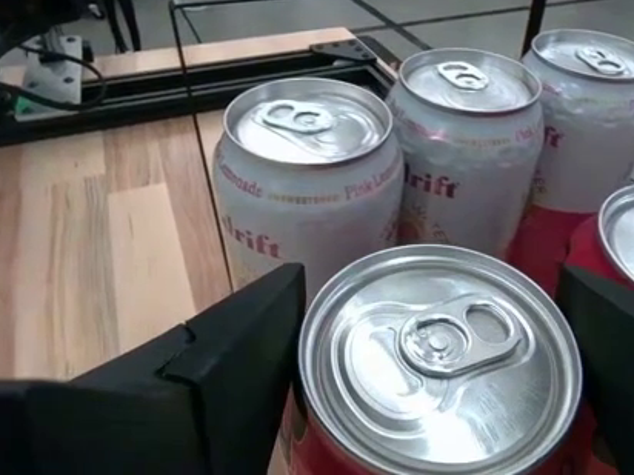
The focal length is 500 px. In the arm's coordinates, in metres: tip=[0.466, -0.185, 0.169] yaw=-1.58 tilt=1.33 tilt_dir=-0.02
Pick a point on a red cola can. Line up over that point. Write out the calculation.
Red cola can: at (437, 381)
Spot straight below the gripper: (435, 286)
Offset right in the image: about -0.002 m
Offset up in the image: about -0.025 m
Image right, in the arm's axes = (cos(yaw), sin(yaw)) = (cos(-1.58), sin(-1.58)) = (-0.009, -1.000)
Image up, in the arm's axes = (-sin(yaw), cos(yaw)) = (1.000, -0.009)
Move = offset right * image right + offset up * image up = -0.002 * (-0.009, -1.000) + (-0.025) * (1.000, -0.009) = (-0.025, 0.002) m
Goal = tip + move = (0.466, -0.185) + (-0.025, 0.002) = (0.441, -0.183) m
Length of the move = sqrt((-0.025)^2 + 0.002^2) = 0.025 m
Lined up to begin with (within 0.02 m)? 0.025 >= 0.02, so no
